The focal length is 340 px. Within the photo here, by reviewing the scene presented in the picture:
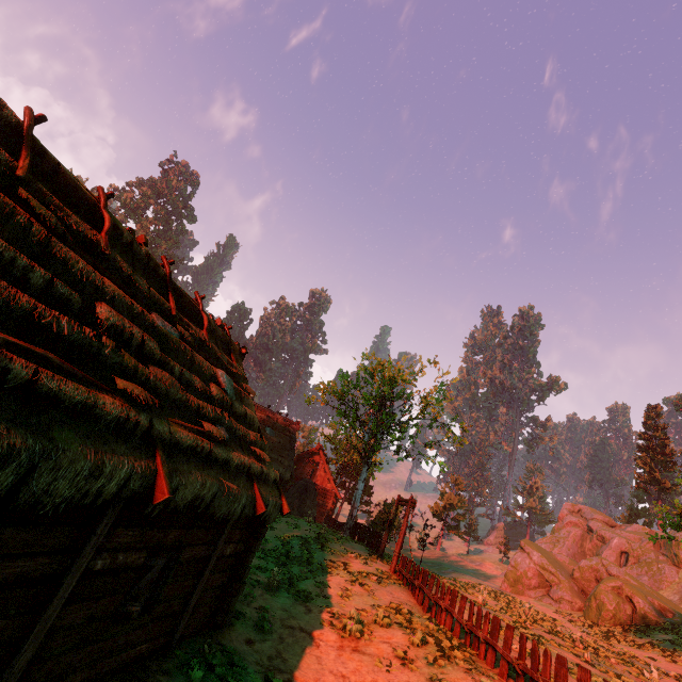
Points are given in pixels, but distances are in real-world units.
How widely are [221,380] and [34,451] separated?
601 centimetres

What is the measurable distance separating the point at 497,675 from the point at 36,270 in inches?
546

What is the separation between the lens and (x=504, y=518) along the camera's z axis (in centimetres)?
7438

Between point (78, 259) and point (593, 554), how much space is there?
2168 inches

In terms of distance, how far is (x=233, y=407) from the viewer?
33.0ft

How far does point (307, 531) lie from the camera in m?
21.6

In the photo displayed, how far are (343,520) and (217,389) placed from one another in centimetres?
7073

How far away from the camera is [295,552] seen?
1819 cm

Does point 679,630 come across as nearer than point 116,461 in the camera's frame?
No

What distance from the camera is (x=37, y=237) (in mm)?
5121

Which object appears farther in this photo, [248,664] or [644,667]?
[644,667]

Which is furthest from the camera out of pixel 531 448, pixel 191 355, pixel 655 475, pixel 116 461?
pixel 531 448

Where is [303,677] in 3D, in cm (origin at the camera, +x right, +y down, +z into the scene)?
(-95, 843, 855)

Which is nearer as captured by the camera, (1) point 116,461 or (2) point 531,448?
(1) point 116,461

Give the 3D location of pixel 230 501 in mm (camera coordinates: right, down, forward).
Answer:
(-2519, 3663, 7789)

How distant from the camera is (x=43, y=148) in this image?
247 inches

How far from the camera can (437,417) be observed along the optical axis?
30531 mm

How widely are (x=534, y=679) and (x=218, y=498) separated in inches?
346

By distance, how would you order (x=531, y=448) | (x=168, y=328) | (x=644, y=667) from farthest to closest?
(x=531, y=448), (x=644, y=667), (x=168, y=328)

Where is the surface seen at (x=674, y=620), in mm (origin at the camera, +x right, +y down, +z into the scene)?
(24490, 20572, 25078)

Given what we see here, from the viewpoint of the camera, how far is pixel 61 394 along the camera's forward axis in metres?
4.28

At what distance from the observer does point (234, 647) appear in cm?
872

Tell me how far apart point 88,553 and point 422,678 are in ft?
28.8
